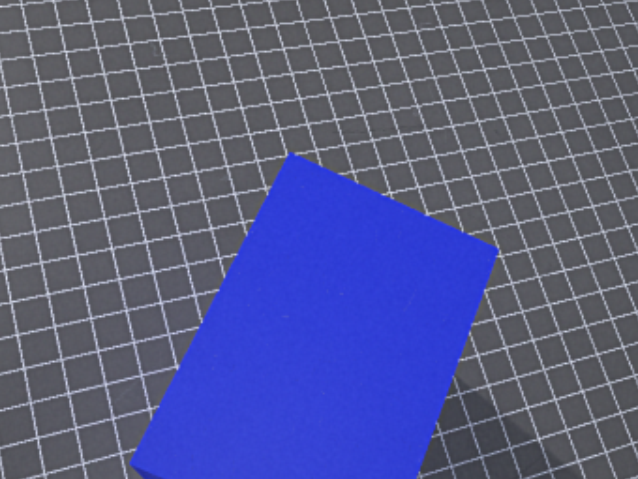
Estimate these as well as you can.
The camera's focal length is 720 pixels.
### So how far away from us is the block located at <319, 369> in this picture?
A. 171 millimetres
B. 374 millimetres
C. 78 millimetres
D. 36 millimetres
A. 171 millimetres

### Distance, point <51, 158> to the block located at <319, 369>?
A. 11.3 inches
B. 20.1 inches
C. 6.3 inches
C. 6.3 inches

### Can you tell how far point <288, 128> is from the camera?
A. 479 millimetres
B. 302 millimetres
B. 302 millimetres

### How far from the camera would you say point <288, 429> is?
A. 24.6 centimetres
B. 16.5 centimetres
B. 16.5 centimetres

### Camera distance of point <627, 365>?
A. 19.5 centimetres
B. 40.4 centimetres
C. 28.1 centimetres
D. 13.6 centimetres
C. 28.1 centimetres

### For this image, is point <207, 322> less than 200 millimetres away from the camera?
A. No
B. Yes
B. Yes

